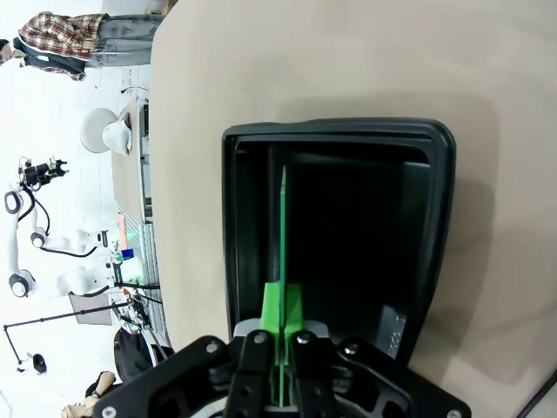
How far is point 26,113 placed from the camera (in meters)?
2.093

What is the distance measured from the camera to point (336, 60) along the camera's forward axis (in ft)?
0.497

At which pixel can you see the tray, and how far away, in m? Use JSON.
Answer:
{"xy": [338, 130], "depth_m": 0.119}

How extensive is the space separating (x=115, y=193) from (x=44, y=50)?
1.156 m

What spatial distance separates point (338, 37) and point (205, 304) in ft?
1.026

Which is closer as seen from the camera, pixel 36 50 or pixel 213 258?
pixel 213 258

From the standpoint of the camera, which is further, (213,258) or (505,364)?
(213,258)

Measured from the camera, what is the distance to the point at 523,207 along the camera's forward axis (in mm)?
88

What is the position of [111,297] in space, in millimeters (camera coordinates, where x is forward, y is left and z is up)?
(2102, 1276, -613)

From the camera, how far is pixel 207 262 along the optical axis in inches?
12.95

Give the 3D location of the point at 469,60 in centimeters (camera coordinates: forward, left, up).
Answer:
(9.5, -7.5, 6.2)

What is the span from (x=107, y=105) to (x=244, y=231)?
10.165ft

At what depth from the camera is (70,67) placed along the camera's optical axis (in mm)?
1578

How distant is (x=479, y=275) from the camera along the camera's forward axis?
0.105 m

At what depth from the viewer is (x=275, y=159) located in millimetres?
196

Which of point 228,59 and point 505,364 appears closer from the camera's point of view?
point 505,364

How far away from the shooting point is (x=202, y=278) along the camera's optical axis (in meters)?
0.351

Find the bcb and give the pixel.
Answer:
(284, 226)

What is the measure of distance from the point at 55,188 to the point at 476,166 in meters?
3.144
